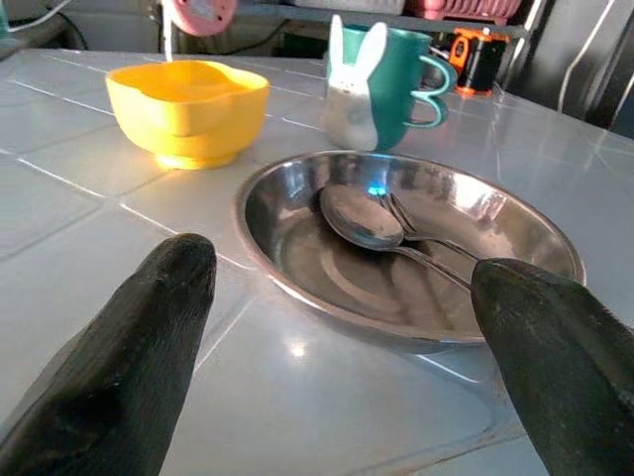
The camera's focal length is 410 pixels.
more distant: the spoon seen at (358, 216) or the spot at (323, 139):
The spot at (323, 139).
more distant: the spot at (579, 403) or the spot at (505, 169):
The spot at (505, 169).
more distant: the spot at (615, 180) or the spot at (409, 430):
The spot at (615, 180).
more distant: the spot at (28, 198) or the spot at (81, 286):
The spot at (28, 198).
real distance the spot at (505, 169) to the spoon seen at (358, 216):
21 cm.
